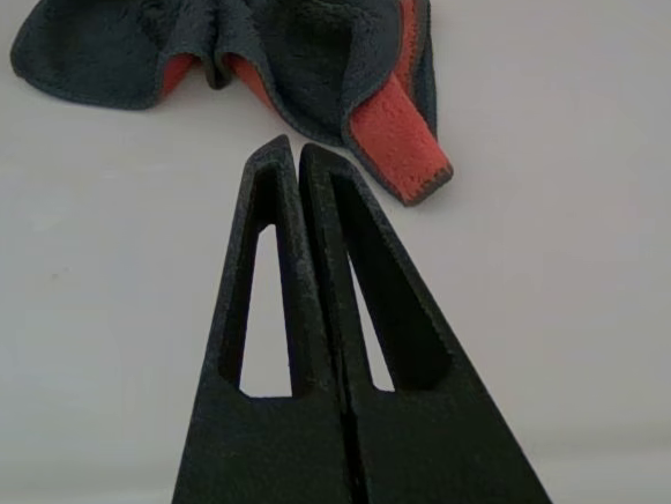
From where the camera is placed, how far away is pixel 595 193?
1.004 feet

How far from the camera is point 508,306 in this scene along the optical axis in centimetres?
28.3

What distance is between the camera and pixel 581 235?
11.71 inches

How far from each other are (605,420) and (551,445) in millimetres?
22

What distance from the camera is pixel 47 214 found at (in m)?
0.283

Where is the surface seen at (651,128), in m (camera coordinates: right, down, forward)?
(0.130, -0.052, 0.321)

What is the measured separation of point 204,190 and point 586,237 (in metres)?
0.149

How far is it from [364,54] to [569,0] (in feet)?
0.388

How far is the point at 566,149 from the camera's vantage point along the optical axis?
0.314m

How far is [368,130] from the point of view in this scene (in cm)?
29.0

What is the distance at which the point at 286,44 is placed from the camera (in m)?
0.310

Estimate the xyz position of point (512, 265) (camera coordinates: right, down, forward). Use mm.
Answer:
(65, 4, 290)

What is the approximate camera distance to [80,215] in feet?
0.930

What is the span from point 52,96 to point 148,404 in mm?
141

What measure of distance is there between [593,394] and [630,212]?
0.251 feet

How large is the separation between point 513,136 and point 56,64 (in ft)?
0.642

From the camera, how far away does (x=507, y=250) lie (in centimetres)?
29.2

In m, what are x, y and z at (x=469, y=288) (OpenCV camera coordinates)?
(0.048, 0.013, 0.285)
